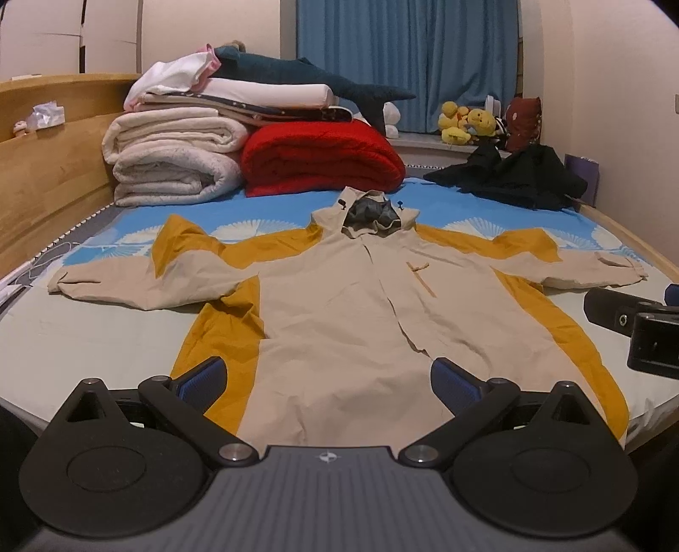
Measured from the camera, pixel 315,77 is 106 cm away.
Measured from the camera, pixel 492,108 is 170 cm away.
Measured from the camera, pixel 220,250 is 64 cm away.
